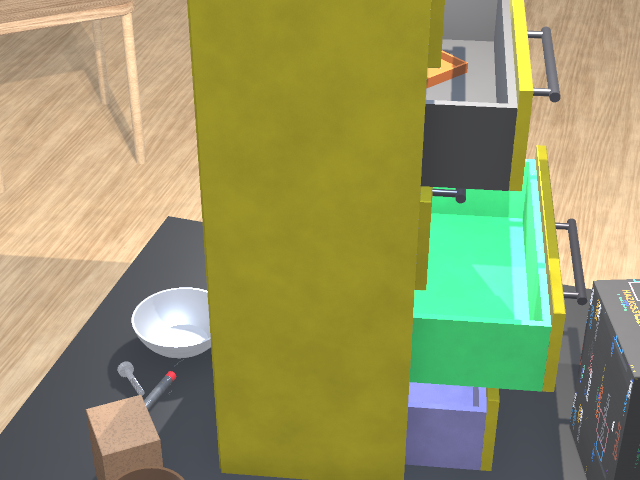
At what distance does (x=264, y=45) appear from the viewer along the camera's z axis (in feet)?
3.221

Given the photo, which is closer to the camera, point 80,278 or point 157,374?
point 157,374

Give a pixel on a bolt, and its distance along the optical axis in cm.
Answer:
[127, 372], 140.3 cm

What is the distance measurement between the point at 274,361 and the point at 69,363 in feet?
1.224

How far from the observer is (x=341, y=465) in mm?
1254

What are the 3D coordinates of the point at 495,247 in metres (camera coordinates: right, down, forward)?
(0.217, 0.009, 1.408)

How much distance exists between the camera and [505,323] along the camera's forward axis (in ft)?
3.769

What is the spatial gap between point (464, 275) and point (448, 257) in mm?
41

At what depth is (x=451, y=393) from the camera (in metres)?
1.366

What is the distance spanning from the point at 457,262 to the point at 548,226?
0.508ft

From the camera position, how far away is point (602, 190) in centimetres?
297.8

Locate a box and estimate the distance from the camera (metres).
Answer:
[122, 437], 1.186 metres

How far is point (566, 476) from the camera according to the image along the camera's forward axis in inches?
50.23

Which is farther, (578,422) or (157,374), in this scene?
(157,374)

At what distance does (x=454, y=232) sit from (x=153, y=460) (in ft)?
1.586

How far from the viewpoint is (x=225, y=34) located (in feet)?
3.215

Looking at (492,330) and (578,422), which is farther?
(578,422)

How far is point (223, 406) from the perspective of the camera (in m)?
1.224

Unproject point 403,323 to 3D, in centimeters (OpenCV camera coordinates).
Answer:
(8.3, 8.3, 113.5)
